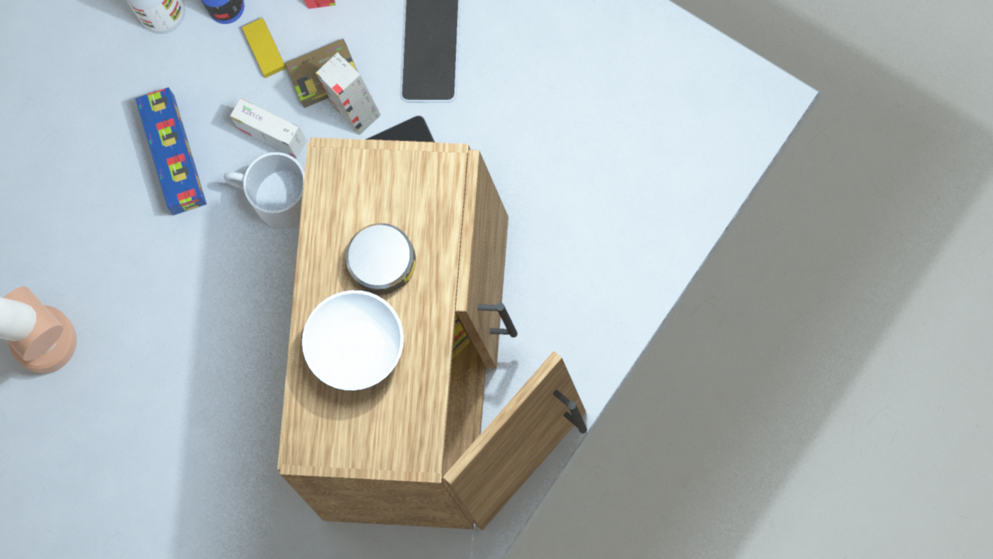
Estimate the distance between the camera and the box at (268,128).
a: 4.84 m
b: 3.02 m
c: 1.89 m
a
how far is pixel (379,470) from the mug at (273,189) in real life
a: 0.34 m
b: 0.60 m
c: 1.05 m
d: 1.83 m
b
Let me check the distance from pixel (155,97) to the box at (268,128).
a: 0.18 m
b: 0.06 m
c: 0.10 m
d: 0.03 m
a
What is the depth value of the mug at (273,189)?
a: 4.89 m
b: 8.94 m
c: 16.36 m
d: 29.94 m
a
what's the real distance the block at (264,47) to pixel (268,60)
0.02 m.
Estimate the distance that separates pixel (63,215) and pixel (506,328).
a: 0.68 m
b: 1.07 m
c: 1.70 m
a
